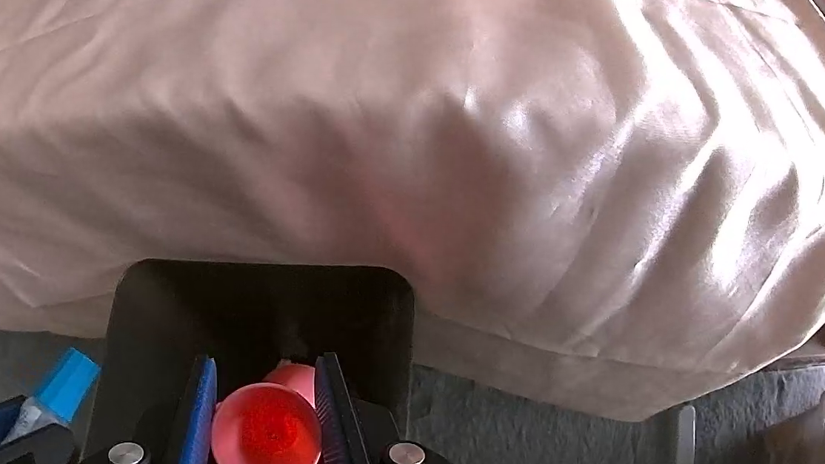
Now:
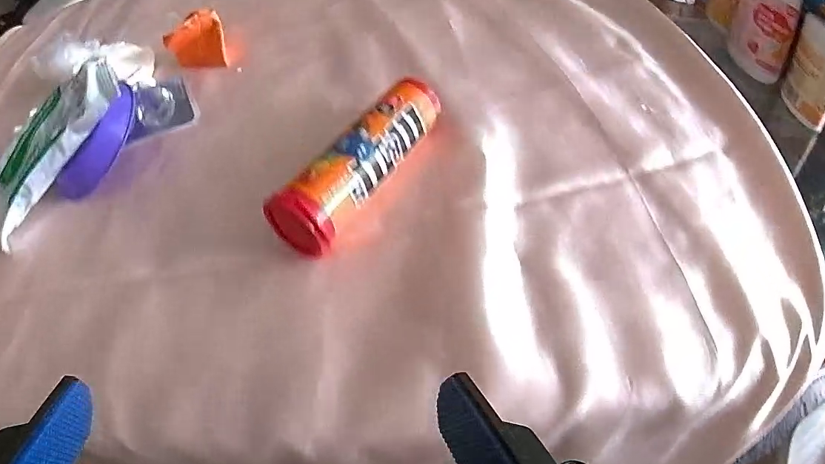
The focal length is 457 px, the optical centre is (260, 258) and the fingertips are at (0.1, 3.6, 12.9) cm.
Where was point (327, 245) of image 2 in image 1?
out of view
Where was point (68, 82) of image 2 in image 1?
out of view
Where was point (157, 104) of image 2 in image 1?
out of view
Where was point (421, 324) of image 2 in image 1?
[565, 20]
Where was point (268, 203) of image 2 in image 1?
out of view
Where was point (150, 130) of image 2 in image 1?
out of view
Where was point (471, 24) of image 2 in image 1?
out of view
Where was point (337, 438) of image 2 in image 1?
[502, 89]
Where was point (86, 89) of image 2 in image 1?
out of view
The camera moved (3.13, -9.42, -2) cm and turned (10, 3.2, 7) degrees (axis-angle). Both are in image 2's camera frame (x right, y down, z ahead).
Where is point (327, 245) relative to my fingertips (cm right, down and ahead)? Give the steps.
Match in image 1: out of view, so can't triangulate
Estimated depth ≈ 17.4 cm
Right of the camera = (x - centre x) × depth / focal length = (327 - 260) × 17.4 / 457 = 2.6 cm
Down from the camera = (y - centre y) × depth / focal length = (245 - 258) × 17.4 / 457 = -0.5 cm
From the fingertips = (right, down, depth) - fingertips = (2.6, -0.5, 17.4) - (0.1, 3.6, 12.9) = (2.5, -4.1, 4.5) cm
Would closing now pinch that exact spot? no
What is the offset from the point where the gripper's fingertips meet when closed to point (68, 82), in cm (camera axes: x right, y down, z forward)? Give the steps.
Match in image 1: out of view, so can't triangulate
Estimated depth ≈ 22.5 cm
Right of the camera ≈ -10.7 cm
Down from the camera ≈ -9.8 cm
From the fingertips = (right, down, depth) - fingertips = (-10.7, -9.8, 22.5) - (0.1, 3.6, 12.9) = (-10.8, -13.4, 9.6) cm
Would closing now pinch that exact spot? no
